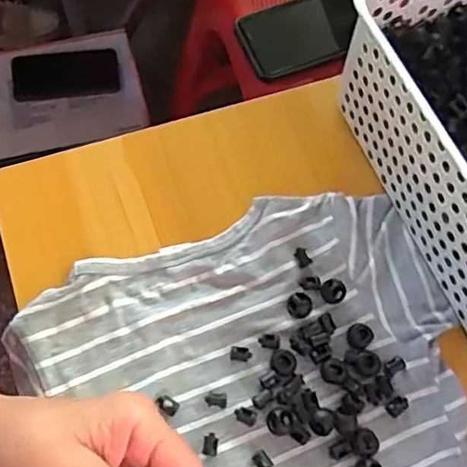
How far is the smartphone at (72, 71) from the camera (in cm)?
91.2
